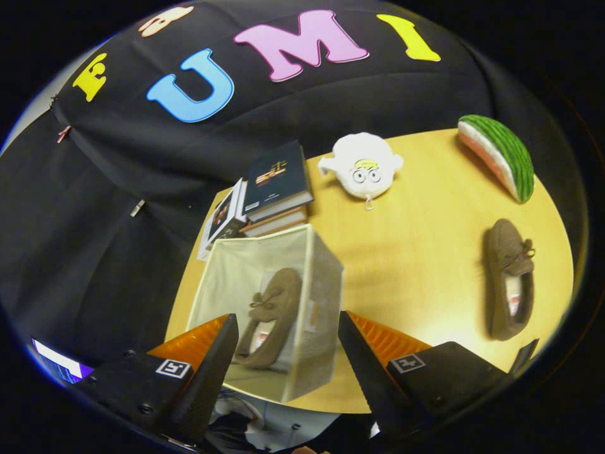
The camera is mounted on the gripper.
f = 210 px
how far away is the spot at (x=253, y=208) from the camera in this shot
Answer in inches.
17.6 in
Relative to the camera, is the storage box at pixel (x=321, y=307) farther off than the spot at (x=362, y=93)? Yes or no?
no
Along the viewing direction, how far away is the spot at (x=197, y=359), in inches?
2.9 in
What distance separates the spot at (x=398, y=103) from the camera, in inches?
22.1 in
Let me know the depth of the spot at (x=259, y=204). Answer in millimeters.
444 mm
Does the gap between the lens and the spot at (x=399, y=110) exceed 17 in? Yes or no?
yes
